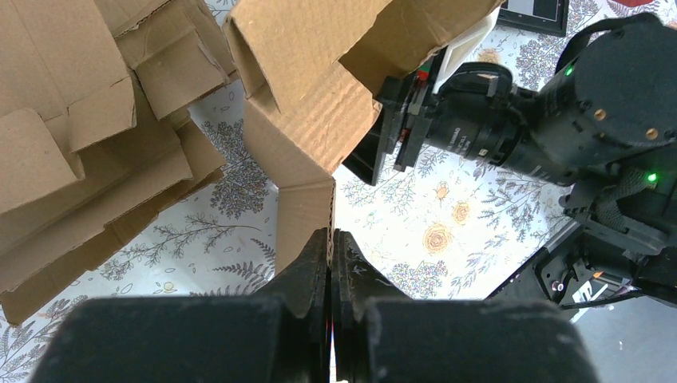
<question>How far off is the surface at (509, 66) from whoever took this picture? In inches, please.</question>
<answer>The surface at (509, 66) sits about 15.5 inches away.</answer>
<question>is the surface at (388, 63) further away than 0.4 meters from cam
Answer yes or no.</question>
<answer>no</answer>
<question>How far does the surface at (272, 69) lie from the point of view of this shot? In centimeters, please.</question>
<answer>Maybe 11.3 centimeters.</answer>
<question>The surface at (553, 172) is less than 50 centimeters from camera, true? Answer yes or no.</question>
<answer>yes</answer>
